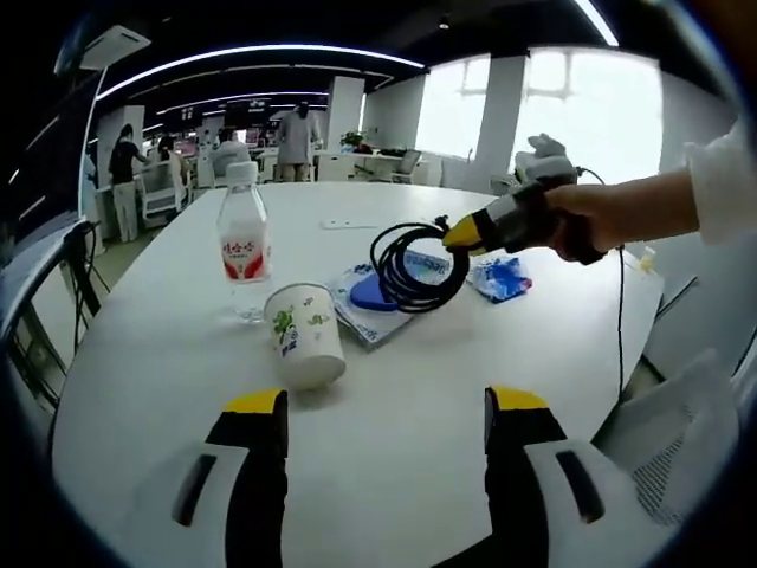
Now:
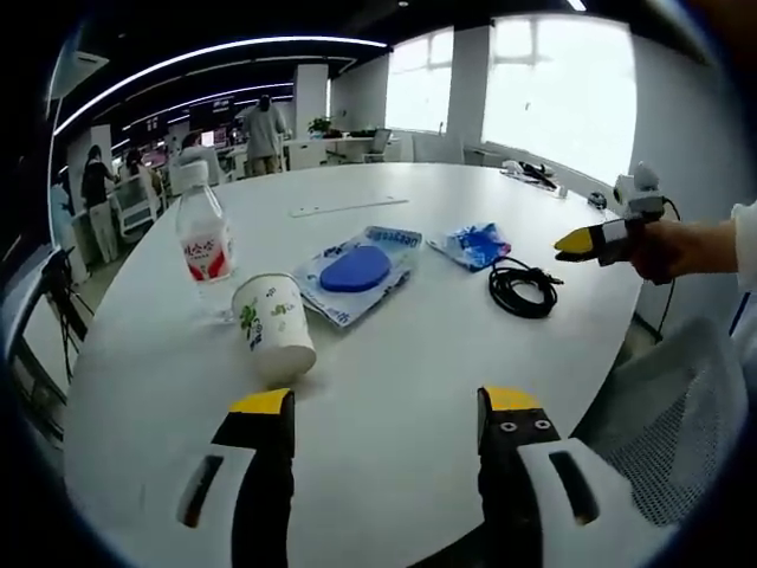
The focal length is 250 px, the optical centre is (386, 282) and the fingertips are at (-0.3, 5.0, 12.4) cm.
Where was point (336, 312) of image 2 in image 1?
[365, 329]
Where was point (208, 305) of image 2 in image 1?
[237, 304]
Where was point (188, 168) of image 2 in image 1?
[240, 167]
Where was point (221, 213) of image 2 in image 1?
[265, 216]
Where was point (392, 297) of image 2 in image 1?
[418, 320]
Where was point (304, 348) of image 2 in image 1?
[336, 359]
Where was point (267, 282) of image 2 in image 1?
[305, 291]
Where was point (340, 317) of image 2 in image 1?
[368, 333]
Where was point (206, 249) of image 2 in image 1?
[246, 249]
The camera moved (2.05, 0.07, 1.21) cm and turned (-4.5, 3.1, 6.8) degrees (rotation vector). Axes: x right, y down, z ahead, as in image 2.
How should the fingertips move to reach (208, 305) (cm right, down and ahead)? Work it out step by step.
Match in image 1: (237, 304)
Lens distortion: too large to triangulate
Depth ~ 22.4 cm
Right of the camera ~ -19.6 cm
Down from the camera ~ 2.6 cm
Offset = (right, down, depth) - fingertips = (-19.6, 2.6, 22.4) - (-0.3, 5.0, 12.4) = (-19.3, -2.4, 10.0) cm
Would closing now pinch that exact spot? no
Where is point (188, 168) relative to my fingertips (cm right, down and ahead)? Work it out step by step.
Match in image 1: (240, 167)
Lens distortion: too large to triangulate
Depth ~ 15.1 cm
Right of the camera ~ -17.5 cm
Down from the camera ~ -10.0 cm
Offset = (right, down, depth) - fingertips = (-17.5, -10.0, 15.1) - (-0.3, 5.0, 12.4) = (-17.2, -15.0, 2.7) cm
Would closing now pinch that exact spot? no
